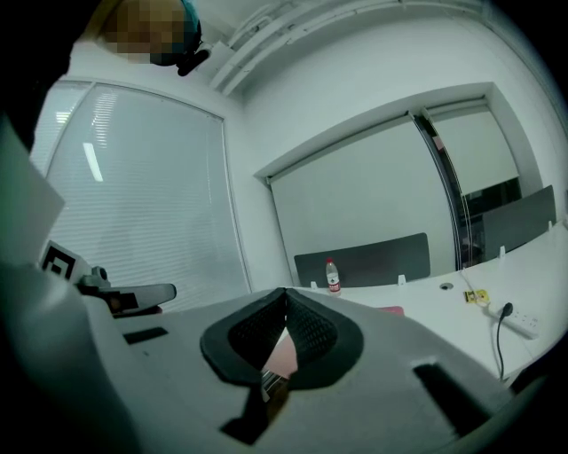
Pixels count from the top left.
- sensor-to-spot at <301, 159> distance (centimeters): 111.8
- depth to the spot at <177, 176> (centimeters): 71.4
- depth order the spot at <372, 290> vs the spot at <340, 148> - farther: spot at <340, 148>
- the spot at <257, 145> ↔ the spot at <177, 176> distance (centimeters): 80.0
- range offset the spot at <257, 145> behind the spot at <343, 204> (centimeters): 28.6
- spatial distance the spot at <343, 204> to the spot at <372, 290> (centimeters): 59.8
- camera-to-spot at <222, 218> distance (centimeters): 91.7
